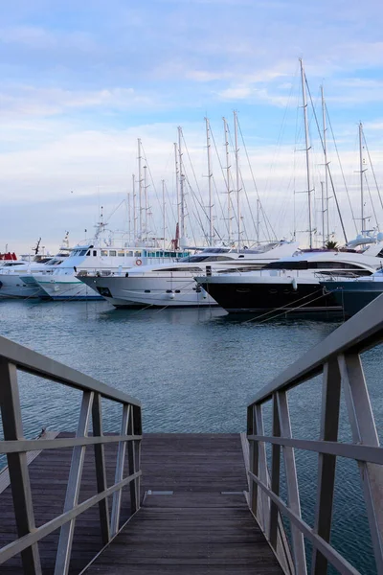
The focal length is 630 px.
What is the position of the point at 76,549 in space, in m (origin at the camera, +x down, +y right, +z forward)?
(1.53, -0.67, 3.71)

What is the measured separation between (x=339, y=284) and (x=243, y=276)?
4992 millimetres

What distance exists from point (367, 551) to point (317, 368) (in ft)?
13.2

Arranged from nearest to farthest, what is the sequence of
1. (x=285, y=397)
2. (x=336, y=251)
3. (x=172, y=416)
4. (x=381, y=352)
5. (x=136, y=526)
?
(x=285, y=397) < (x=136, y=526) < (x=172, y=416) < (x=381, y=352) < (x=336, y=251)

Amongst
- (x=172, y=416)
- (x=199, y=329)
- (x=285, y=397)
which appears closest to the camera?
(x=285, y=397)

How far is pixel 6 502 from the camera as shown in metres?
4.81

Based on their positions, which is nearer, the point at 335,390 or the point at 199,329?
the point at 335,390

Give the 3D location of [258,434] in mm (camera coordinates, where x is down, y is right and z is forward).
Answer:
(973, 441, 4195)

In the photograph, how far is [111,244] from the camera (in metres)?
50.4

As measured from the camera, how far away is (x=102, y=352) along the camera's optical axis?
21.2 m

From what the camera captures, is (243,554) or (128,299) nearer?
(243,554)

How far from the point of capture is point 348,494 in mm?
6477

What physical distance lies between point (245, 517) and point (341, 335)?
11.0ft

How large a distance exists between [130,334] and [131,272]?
12.8 m

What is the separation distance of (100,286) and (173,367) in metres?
22.0

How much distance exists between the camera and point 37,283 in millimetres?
50656

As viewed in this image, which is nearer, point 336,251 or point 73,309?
point 336,251

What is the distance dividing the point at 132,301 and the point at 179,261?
218 inches

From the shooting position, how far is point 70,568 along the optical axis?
339 cm

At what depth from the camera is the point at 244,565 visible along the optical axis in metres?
3.26

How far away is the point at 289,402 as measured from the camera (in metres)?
11.8

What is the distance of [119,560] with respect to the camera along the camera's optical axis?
10.6 feet

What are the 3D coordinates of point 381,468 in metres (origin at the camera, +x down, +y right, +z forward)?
(0.41, 0.43, 1.45)
